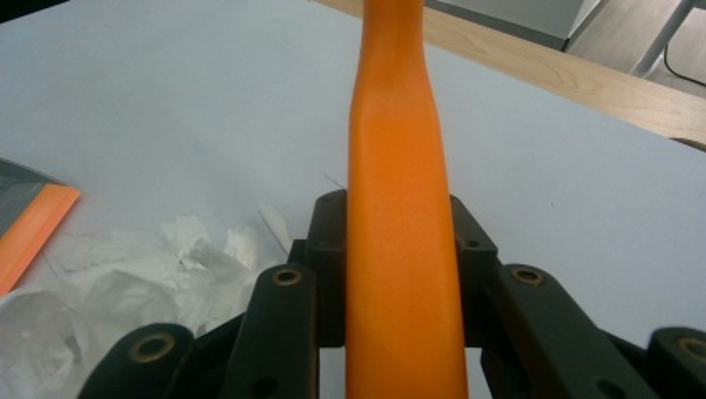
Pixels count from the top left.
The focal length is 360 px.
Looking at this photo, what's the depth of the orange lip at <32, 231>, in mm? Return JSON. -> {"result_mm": 186}
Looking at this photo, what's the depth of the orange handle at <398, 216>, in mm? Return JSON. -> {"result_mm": 79}
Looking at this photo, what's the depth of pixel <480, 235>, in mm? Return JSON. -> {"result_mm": 83}
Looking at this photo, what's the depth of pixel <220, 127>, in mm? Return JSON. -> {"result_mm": 246}
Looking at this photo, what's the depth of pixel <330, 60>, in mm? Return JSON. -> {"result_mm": 294}
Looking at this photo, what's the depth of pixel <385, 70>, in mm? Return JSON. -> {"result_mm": 97}
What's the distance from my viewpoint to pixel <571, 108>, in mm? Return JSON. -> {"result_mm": 251}
